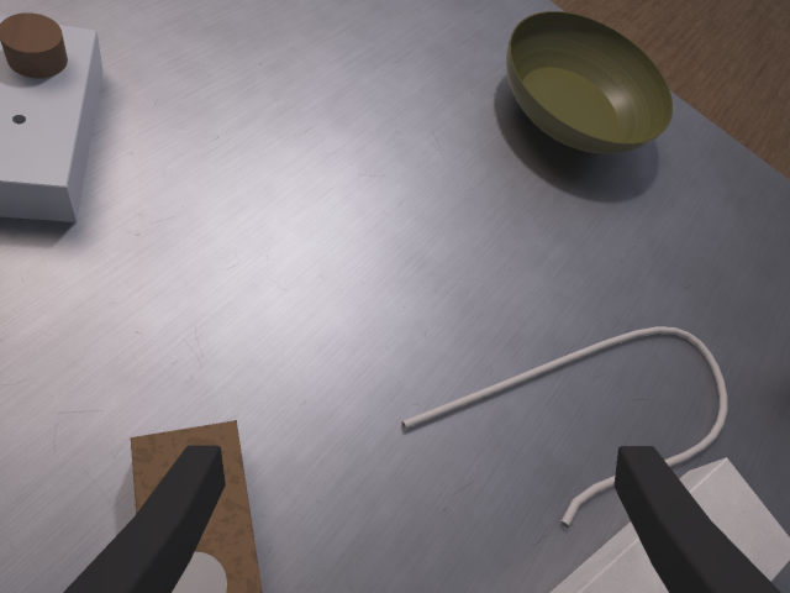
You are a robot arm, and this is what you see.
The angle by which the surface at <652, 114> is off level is 57°.
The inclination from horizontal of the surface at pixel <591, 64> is 41°.
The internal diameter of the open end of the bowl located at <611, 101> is 11.7 cm.
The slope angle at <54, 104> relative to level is 0°.
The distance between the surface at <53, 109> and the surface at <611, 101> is 35.8 cm.
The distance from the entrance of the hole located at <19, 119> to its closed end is 0.5 cm.
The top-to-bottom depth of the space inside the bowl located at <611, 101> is 3.0 cm.
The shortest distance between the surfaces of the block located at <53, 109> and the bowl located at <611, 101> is 23.9 cm.
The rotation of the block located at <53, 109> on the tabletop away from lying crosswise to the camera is 84°.
